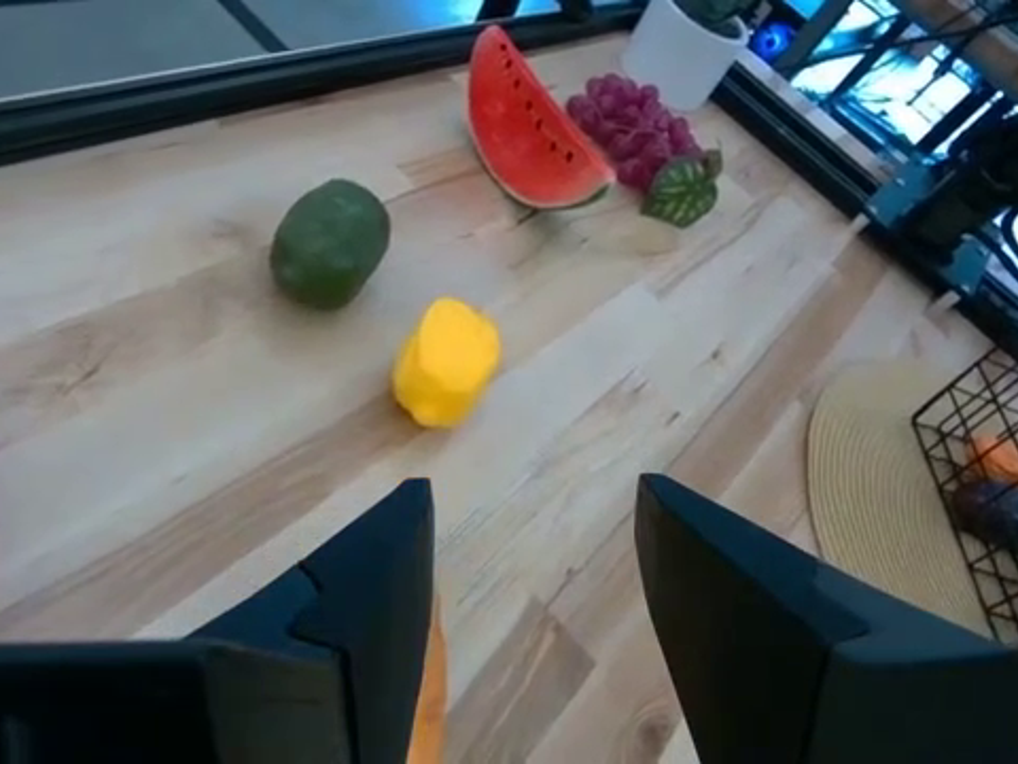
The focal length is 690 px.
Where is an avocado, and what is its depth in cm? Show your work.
Location: (331, 238)
Edge pixels: (291, 300), (365, 189)
Apparent size = √((365 − 291)² + (300 − 189)²) = 133 px
Physical size ≈ 6.9 cm
Distance = focal length × physical size / apparent size = 690 × 6.9 / 133 = 35.8 cm
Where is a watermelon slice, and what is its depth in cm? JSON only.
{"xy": [529, 115], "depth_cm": 44.5}
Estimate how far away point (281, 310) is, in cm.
34.5
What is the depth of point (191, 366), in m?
0.309
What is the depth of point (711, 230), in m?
0.552
